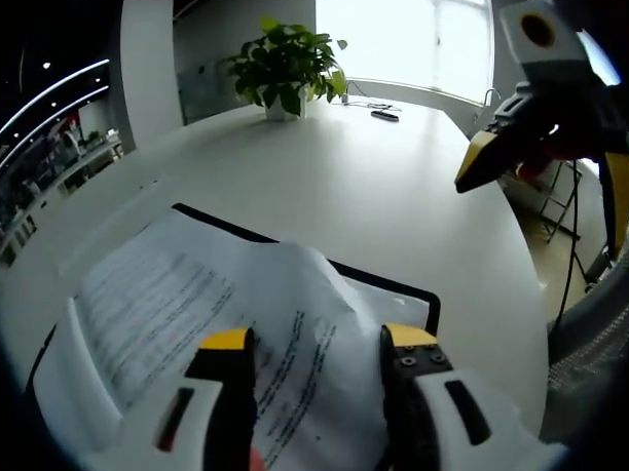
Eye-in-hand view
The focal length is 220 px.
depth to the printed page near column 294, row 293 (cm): 14.1
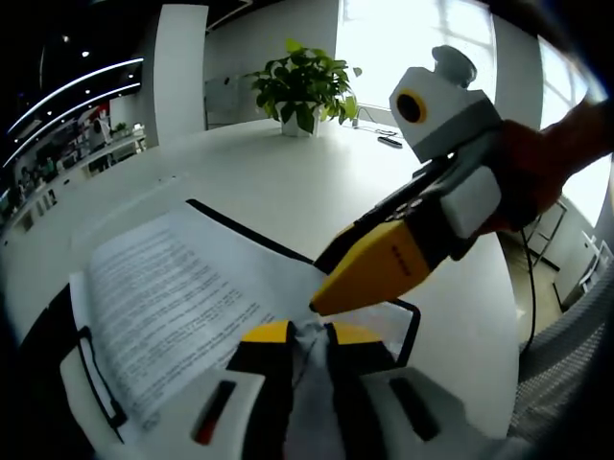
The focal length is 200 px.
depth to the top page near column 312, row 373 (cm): 9.3
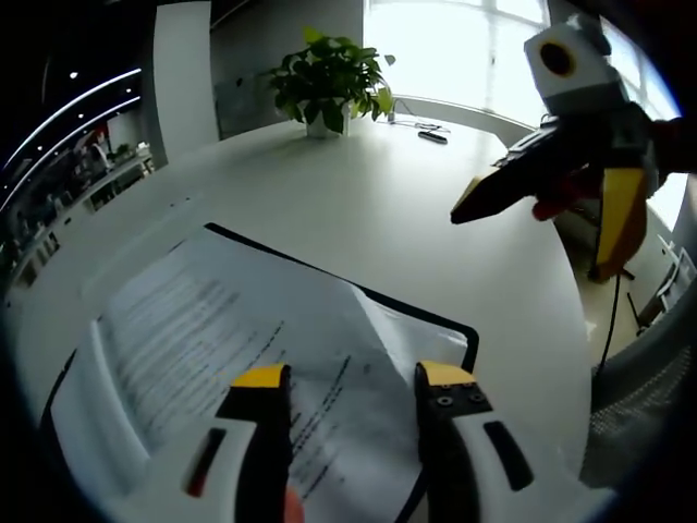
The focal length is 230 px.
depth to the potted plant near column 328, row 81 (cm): 46.1
